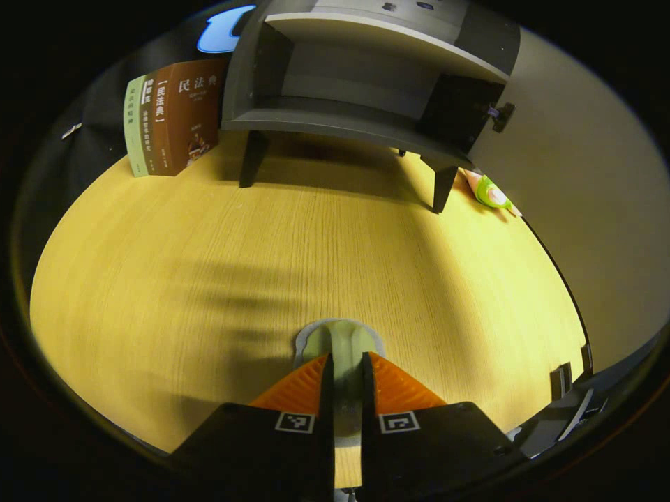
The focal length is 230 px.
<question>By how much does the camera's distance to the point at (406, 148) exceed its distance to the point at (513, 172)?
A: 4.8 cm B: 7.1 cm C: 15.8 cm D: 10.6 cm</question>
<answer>B: 7.1 cm</answer>
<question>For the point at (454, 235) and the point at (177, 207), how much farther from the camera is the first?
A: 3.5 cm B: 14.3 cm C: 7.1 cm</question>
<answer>C: 7.1 cm</answer>
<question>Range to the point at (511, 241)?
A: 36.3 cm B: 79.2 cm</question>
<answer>A: 36.3 cm</answer>
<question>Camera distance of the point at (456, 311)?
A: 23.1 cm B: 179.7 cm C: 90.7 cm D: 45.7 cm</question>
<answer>A: 23.1 cm</answer>
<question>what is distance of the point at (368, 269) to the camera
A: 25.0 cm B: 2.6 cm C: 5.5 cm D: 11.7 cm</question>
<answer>A: 25.0 cm</answer>
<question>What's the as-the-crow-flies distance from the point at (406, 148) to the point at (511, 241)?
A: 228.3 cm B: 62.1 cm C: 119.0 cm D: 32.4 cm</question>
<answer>D: 32.4 cm</answer>
